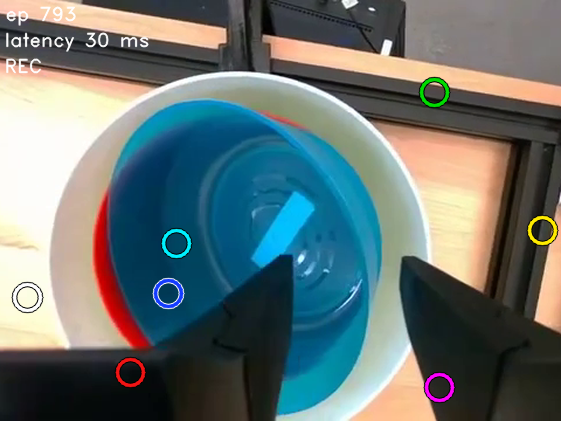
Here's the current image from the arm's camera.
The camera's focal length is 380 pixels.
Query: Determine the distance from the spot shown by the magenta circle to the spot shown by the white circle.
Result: 23.0 centimetres
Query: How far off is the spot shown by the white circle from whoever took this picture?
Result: 22.6 centimetres
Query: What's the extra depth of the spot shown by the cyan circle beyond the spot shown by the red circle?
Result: 14.9 centimetres
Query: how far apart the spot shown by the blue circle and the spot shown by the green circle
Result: 16.2 centimetres
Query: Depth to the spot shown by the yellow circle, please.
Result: 18.6 centimetres
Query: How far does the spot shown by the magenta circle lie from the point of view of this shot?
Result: 7.8 centimetres
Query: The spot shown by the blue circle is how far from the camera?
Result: 17.5 centimetres
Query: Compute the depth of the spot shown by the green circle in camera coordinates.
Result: 18.6 centimetres
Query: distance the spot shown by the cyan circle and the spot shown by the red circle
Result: 15.4 centimetres
